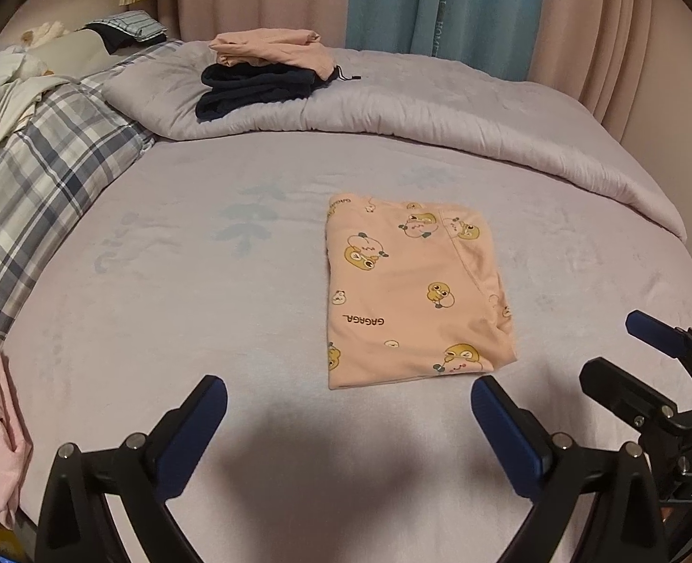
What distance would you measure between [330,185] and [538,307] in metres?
0.315

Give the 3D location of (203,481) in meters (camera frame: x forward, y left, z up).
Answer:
(0.170, 0.111, -0.151)

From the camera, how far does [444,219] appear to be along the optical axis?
31.5 centimetres

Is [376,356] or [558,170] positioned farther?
[558,170]

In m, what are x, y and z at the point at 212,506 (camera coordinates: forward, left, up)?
(0.157, 0.102, -0.166)

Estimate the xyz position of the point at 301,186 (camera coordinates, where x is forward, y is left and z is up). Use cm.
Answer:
(40.0, 6.3, 13.3)

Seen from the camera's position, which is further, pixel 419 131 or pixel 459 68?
pixel 459 68

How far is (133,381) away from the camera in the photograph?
0.697ft

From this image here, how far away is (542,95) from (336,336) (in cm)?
112.7

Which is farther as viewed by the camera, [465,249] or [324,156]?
[324,156]

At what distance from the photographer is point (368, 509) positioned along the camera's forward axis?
167 millimetres

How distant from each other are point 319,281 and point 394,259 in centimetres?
7.8

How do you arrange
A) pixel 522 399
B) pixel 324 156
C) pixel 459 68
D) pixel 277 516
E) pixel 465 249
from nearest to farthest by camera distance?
pixel 277 516
pixel 522 399
pixel 465 249
pixel 324 156
pixel 459 68

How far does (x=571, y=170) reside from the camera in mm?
456

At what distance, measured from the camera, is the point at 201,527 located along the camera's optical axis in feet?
0.473

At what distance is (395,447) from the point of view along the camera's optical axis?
19.8 cm

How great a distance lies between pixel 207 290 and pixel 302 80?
0.427 m

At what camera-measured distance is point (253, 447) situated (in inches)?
7.61

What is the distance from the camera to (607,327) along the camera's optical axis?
0.271m

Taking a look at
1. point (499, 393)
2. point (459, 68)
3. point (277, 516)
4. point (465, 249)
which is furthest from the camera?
point (459, 68)

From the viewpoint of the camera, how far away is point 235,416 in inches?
8.17

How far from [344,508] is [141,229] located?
0.407 metres

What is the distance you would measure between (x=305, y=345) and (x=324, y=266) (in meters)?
0.092
